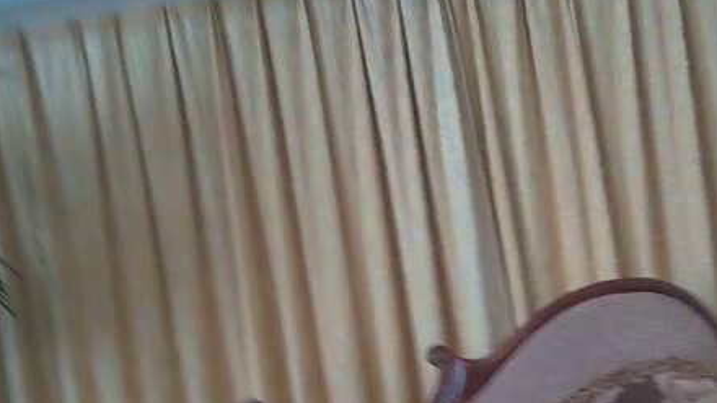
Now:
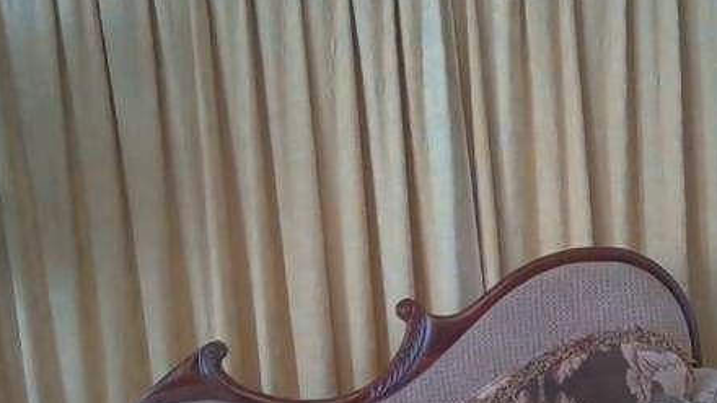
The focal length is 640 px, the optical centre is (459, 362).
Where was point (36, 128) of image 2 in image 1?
[78, 210]
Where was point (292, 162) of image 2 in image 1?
[318, 221]
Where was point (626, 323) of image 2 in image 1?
[659, 353]
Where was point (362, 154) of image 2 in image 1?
[385, 207]
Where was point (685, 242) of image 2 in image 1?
[713, 266]
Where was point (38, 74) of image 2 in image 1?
[78, 160]
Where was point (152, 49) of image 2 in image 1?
[181, 127]
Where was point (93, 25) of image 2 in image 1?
[126, 110]
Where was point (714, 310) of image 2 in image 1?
out of view
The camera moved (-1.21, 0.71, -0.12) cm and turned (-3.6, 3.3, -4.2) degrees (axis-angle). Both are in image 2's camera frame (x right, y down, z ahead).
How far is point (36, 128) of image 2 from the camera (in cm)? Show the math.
Match in image 1: (78, 210)
Lens distortion: small
Corrected for the turn = (78, 210) rotated by (3.6, -3.3, 4.2) degrees = (33, 130)
Disparity in x = 33 − 36 = -3 px, too small to triangulate
Estimated depth ≈ 219.3 cm
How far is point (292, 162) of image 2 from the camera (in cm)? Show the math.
Match in image 1: (318, 221)
Lens distortion: small
Corrected for the turn = (318, 221) rotated by (3.6, -3.3, 4.2) degrees = (289, 164)
Disparity in x = 289 − 292 = -3 px, too small to triangulate
Estimated depth ≈ 221.3 cm
